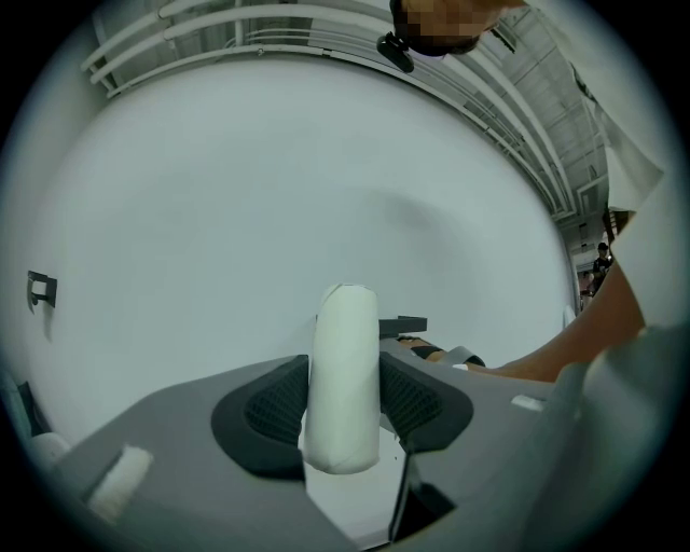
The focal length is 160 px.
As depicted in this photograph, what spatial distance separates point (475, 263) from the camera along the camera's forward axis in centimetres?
41.9

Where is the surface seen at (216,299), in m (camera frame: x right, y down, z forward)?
(-0.226, 0.042, 0.240)

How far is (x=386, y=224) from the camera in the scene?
1.147ft

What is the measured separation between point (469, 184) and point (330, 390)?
2.579ft

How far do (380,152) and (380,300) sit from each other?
0.410 metres

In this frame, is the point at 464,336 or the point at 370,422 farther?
the point at 464,336

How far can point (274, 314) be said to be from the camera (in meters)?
0.264

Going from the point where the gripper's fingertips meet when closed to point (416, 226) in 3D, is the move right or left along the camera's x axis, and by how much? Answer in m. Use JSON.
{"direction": "right", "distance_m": 0.168}

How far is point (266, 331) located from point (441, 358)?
0.266 meters

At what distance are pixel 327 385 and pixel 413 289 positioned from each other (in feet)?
1.019

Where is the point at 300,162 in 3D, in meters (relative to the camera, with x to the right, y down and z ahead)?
(-0.103, -0.260, 0.323)

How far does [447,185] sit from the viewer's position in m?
0.454

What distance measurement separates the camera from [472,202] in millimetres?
483

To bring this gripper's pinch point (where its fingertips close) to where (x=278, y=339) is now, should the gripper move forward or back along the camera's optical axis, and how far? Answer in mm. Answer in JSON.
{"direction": "forward", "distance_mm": 149}

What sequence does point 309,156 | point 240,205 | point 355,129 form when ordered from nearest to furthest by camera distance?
point 240,205 → point 309,156 → point 355,129

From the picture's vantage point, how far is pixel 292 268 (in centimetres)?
28.4

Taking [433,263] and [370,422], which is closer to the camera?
[370,422]

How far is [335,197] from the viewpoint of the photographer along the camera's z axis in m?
0.328

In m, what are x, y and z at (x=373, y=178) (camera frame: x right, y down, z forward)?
(0.071, -0.241, 0.366)

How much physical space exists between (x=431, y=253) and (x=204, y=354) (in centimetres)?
52.5

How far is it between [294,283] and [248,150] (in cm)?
34.3

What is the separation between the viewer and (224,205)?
0.875 ft

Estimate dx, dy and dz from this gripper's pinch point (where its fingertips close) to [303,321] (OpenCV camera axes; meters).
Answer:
(-0.081, 0.029, 0.165)

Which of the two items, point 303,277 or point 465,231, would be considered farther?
point 465,231

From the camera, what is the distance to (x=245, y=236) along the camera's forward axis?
0.270 meters

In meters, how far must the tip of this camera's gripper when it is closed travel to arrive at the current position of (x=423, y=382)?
0.061

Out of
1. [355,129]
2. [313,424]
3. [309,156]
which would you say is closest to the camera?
[313,424]
